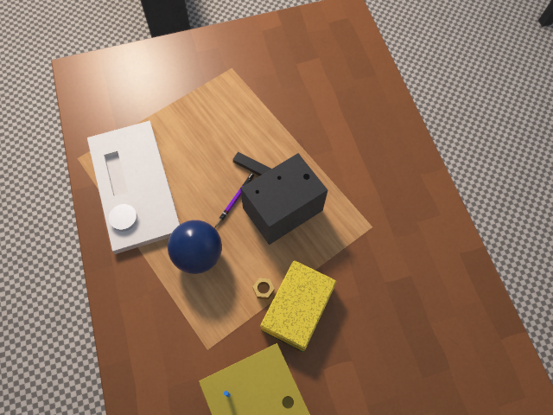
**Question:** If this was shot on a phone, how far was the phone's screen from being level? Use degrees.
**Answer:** 23

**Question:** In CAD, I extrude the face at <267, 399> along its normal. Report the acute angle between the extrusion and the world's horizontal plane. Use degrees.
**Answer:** 90

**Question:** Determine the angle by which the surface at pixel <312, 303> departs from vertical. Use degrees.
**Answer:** 90

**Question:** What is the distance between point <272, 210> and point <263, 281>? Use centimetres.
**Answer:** 10

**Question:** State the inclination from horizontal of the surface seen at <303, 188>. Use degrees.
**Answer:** 0

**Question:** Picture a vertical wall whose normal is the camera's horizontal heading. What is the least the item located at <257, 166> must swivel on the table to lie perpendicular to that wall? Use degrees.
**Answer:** 63

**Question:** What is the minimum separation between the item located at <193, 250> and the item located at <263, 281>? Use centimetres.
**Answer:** 6

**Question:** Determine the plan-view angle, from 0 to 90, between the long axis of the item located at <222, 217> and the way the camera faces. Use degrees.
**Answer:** 30

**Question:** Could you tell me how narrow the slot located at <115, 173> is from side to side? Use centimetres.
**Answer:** 2

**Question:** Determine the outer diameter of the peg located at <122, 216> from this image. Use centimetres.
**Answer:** 4

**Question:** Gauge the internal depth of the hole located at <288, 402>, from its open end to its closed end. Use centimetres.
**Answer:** 1

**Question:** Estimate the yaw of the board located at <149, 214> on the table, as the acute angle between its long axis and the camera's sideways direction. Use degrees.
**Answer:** 71

